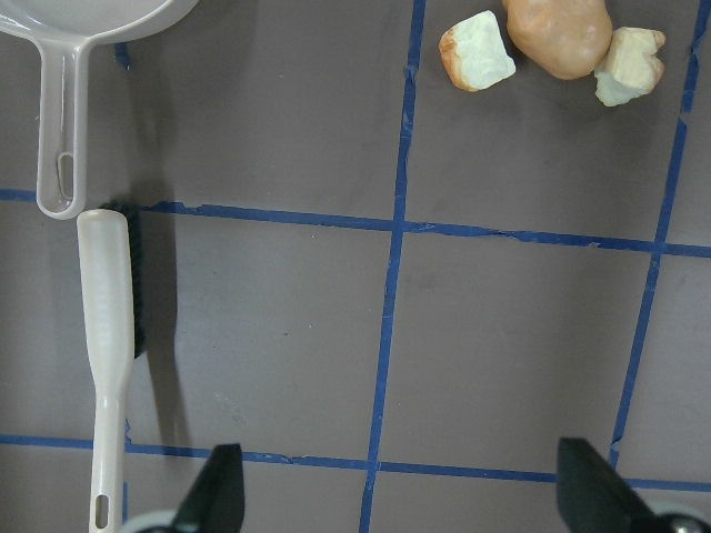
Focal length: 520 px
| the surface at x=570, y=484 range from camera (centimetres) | 13.6 |
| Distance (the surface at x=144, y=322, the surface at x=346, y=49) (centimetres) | 30.2 |
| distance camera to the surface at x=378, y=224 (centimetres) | 46.1 |
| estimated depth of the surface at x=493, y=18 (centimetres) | 39.9 |
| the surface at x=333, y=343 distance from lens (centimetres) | 48.3 |
